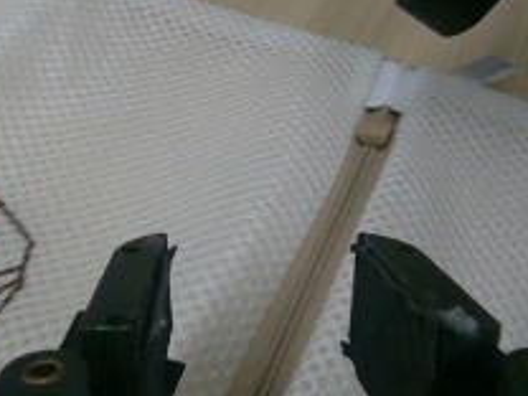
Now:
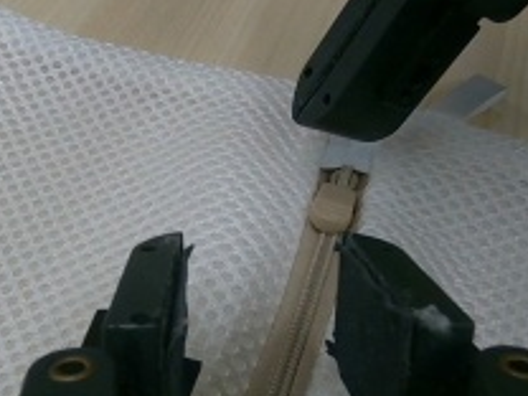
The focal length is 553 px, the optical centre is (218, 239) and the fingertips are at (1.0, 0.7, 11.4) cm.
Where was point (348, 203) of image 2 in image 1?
[386, 127]
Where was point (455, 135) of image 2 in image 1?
[471, 92]
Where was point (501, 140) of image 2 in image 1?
[507, 98]
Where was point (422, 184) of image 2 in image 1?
[443, 123]
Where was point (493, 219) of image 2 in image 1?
[494, 152]
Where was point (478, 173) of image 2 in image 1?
[486, 119]
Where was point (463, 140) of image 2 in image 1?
[477, 95]
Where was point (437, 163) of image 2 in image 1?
[455, 108]
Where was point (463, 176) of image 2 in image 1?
[474, 120]
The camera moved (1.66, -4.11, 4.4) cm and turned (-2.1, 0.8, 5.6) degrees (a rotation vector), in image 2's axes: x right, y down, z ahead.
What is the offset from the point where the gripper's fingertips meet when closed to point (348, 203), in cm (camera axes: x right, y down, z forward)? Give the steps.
Match in image 1: (386, 127)
Lens distortion: small
Without the rotation = (386, 127) rotated by (2.1, -0.8, -5.6) degrees = (366, 91)
Disparity in y = 91 - 203 = -112 px
Pixels from centre = 91 - 239 = -148 px
Depth = (focal length × move down - pixels from centre × move ahead) / disparity = (553 × (-4.11) - (-148) × 4.4) / (-112) = (-2272.83 - (-651.2)) / (-112) = -1621.63 / (-112) = 14.5 cm
Right of the camera = (x - centre x) × depth / focal length = (348 - 218) × 14.5 / 553 = 3.4 cm
Down from the camera = (y - centre y) × depth / focal length = (203 - 239) × 14.5 / 553 = -0.9 cm
From the fingertips = (right, down, depth) - fingertips = (3.4, -0.9, 14.5) - (1.0, 0.7, 11.4) = (2.4, -1.6, 3.1) cm
Between the fingers? no
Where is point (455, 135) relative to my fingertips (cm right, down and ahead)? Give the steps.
Match in image 1: (471, 92)
Lens distortion: small
Without the rotation = (471, 92) rotated by (2.1, -0.8, -5.6) degrees = (448, 47)
Disparity in y = 47 - 135 = -88 px
Pixels from centre = 47 - 239 = -192 px
Depth = (focal length × move down - pixels from centre × move ahead) / disparity = (553 × (-4.11) - (-192) × 4.4) / (-88) = (-2272.83 - (-844.8)) / (-88) = -1428.03 / (-88) = 16.2 cm
Right of the camera = (x - centre x) × depth / focal length = (455 - 218) × 16.2 / 553 = 6.9 cm
Down from the camera = (y - centre y) × depth / focal length = (135 - 239) × 16.2 / 553 = -3.0 cm
From the fingertips = (right, down, depth) - fingertips = (6.9, -3.0, 16.2) - (1.0, 0.7, 11.4) = (5.9, -3.7, 4.8) cm
Between the fingers? no
